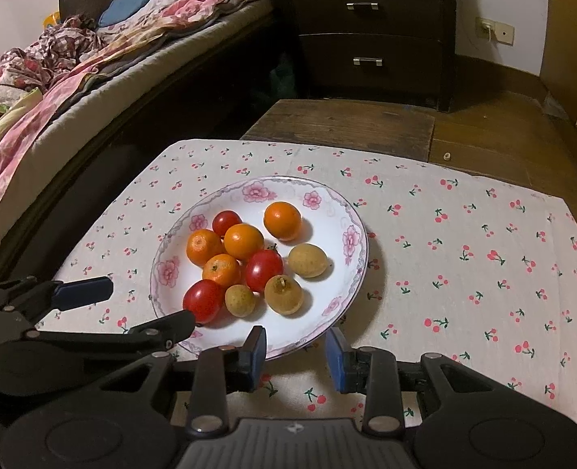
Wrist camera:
[request] Roughly how far is the spot at pixel (x=308, y=319) from the spot at pixel (x=79, y=87) in the actual scene?
[reply] 49.4cm
[request] Give an estimate of the distance between the spot at pixel (x=332, y=63) and the spot at pixel (x=206, y=192).
[reply] 79.1cm
[request] Along the camera's viewing axis, how much farther is the spot at pixel (x=332, y=63) than the spot at pixel (x=412, y=140)?
[reply] 51.9cm
[request] Compare the depth of the spot at pixel (x=91, y=431) and the spot at pixel (x=206, y=192); which is closer to the camera?
[reply] the spot at pixel (x=91, y=431)
[request] Estimate how far the spot at pixel (x=412, y=140) lies from the spot at pixel (x=91, y=431) in the physical scene.
[reply] 43.3cm
